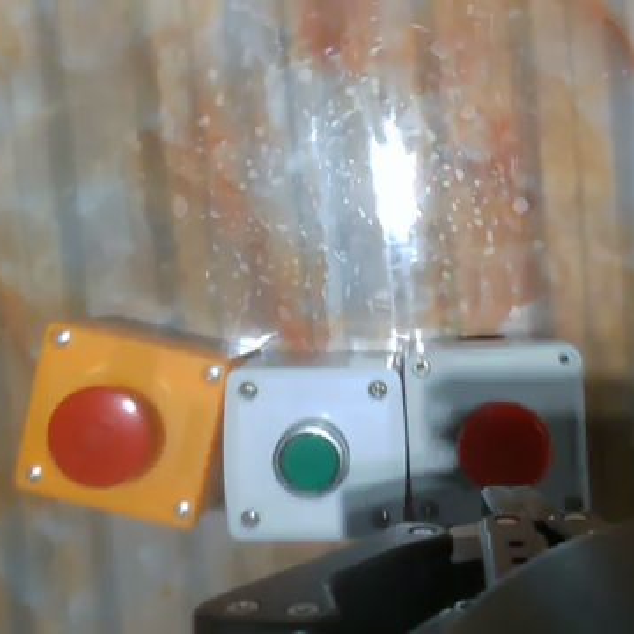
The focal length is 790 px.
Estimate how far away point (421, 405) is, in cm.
32.5
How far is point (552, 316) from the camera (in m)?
0.389
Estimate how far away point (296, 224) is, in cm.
39.2
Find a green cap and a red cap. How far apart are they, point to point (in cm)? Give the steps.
Green cap: pixel (307, 464), depth ≈ 31.2 cm
Red cap: pixel (104, 420), depth ≈ 31.2 cm
Offset across the image ≈ 8.1 cm
Depth offset = 31.2 − 31.2 = 0.0 cm
Total distance = √(offset across the image² + depth offset²) = √(8.1² + 0.0²) = 8.1 cm
